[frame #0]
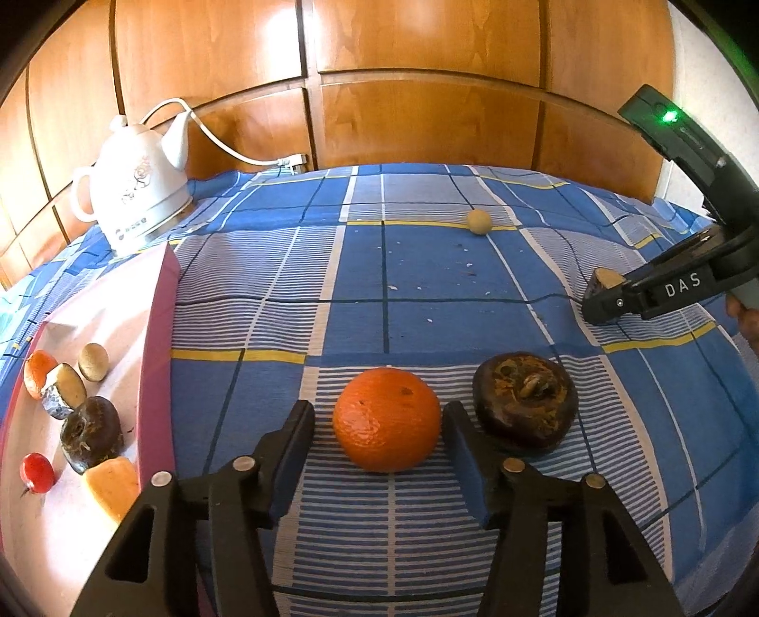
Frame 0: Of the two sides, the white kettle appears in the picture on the left.
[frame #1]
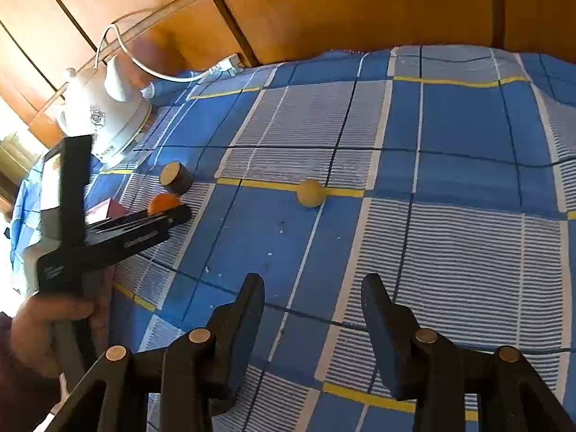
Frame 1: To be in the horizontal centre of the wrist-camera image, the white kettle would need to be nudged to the right.
